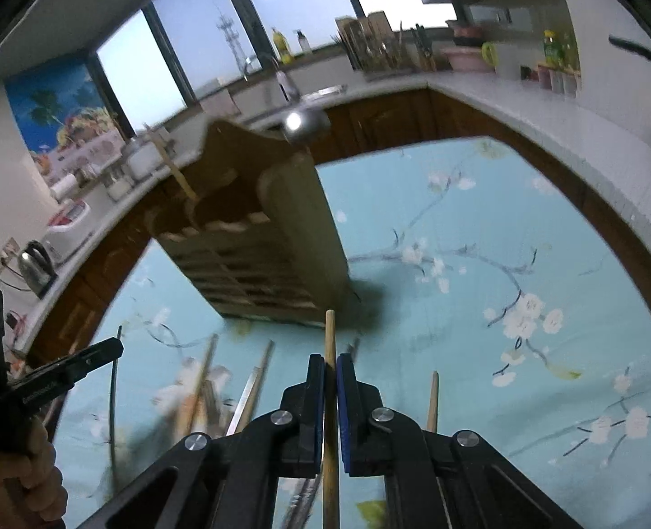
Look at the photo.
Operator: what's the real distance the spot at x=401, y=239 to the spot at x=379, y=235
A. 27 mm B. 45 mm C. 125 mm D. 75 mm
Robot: A
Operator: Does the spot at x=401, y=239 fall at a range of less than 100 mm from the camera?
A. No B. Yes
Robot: A
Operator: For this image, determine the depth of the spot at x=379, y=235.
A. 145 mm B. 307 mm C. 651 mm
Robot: B
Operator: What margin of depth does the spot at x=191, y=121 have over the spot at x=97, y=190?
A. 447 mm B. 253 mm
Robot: B
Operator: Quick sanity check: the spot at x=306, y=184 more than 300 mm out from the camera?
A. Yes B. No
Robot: B
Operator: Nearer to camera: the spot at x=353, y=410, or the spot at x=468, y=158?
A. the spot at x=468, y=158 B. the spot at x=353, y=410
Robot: B
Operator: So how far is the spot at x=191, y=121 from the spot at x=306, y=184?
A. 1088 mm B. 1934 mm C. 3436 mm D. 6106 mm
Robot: B
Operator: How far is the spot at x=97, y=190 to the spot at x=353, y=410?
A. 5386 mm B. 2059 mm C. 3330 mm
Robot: B
